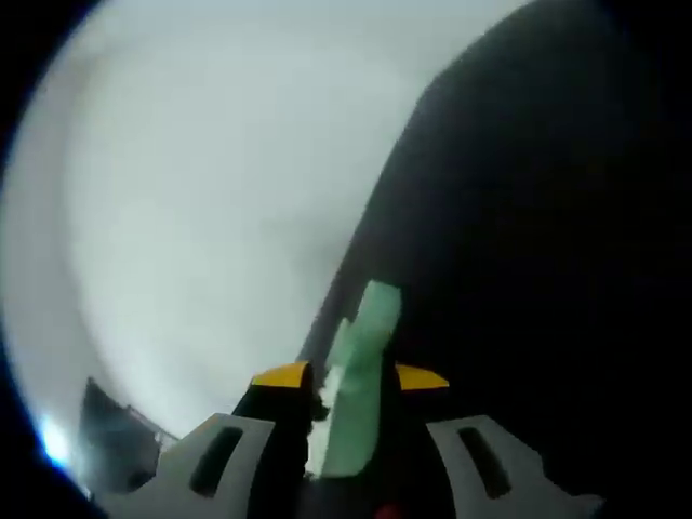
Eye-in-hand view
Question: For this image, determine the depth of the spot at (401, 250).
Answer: I'd say 8.8 inches.

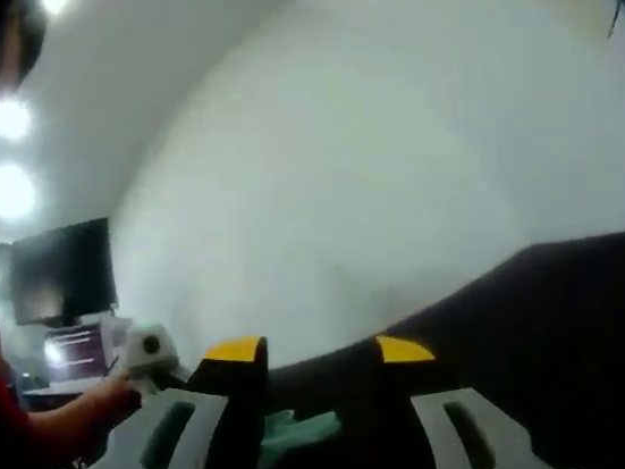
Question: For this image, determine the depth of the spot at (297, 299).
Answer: I'd say 29.3 inches.

